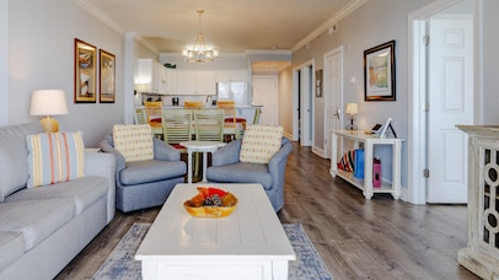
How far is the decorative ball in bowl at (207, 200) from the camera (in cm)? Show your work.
Edge pixels: (184, 202), (237, 204)
Real size ≈ 32.6 cm
Size in the image = √((237 − 184)² + (204 − 202)²) = 53 px
Focal length ≈ 340 px
Distance from the camera = focal length × real size / size in the image = 340 × 32.6 / 53 = 209.1 cm
